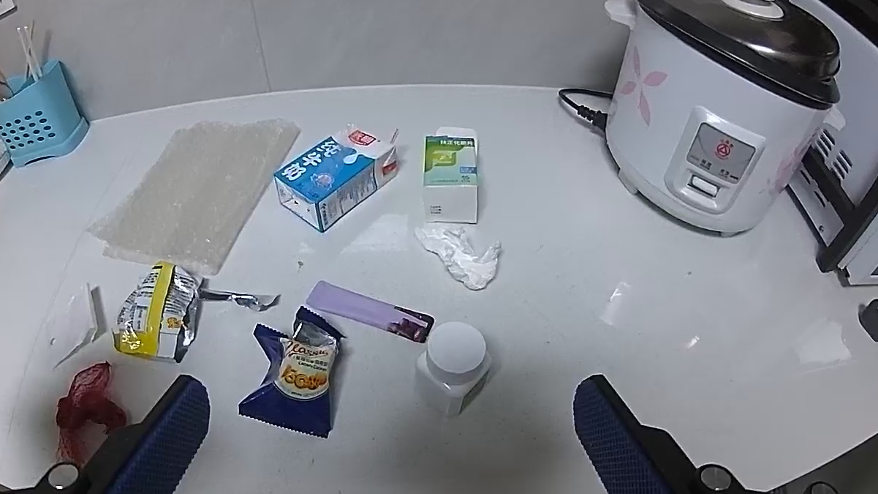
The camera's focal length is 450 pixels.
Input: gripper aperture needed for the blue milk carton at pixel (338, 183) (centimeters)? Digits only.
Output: 7.6
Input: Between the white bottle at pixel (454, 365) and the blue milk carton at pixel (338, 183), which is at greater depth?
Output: blue milk carton
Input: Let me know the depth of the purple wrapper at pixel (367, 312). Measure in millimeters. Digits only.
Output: 366
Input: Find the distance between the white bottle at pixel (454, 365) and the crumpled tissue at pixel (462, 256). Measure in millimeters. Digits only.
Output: 143
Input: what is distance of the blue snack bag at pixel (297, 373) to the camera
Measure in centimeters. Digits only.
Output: 29.3
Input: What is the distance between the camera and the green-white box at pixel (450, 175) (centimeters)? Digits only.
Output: 39.8
